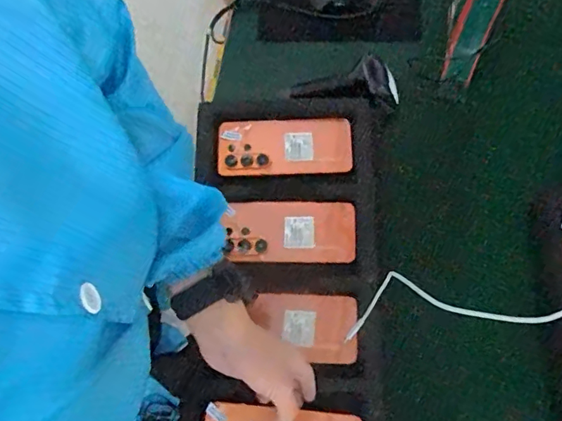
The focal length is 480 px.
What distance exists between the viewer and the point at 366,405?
50.5 cm

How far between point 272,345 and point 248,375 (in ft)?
0.112

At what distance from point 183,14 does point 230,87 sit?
60.02 inches

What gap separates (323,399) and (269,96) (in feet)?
1.300

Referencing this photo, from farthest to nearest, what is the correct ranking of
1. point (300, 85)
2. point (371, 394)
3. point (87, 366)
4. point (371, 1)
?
point (371, 1)
point (300, 85)
point (371, 394)
point (87, 366)

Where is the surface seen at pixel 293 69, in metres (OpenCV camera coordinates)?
(0.020, -0.195, 0.700)

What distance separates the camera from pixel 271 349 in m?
0.426

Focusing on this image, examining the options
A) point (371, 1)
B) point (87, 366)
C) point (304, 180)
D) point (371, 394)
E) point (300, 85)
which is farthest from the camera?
point (371, 1)

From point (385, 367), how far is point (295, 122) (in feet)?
1.055

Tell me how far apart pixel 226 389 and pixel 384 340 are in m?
0.183

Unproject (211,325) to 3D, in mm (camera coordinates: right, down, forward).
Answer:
(-60, 101, 417)

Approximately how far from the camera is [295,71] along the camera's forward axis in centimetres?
69.6

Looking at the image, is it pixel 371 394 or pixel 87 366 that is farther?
pixel 371 394

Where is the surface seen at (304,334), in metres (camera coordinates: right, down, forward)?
(0.027, 0.143, 0.543)

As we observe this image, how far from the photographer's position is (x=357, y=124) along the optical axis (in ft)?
2.058

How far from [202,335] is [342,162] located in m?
0.291

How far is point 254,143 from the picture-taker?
0.625 metres

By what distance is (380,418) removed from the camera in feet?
1.657

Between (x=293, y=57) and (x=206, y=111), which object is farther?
(x=293, y=57)

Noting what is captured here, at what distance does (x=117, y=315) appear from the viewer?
0.333m

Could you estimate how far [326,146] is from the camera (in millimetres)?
619

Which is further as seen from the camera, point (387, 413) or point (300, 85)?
point (300, 85)

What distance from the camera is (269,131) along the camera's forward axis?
62.9 centimetres
